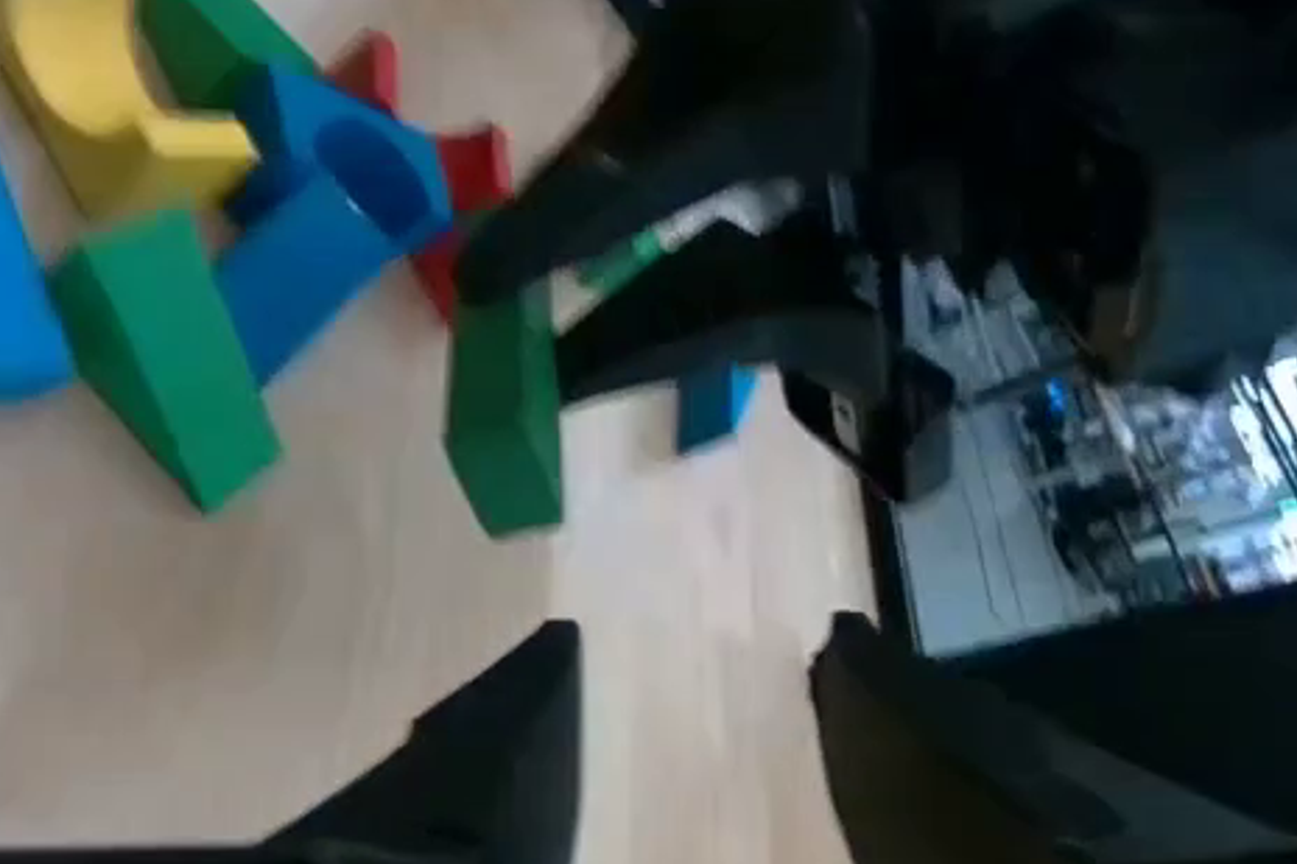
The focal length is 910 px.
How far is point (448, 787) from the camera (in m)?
0.064
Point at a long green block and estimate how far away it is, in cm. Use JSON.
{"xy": [501, 437], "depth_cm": 14.6}
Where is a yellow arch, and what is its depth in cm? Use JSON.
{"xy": [146, 157], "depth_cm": 19.3}
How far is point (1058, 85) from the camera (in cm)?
17.4
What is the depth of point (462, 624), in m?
0.266
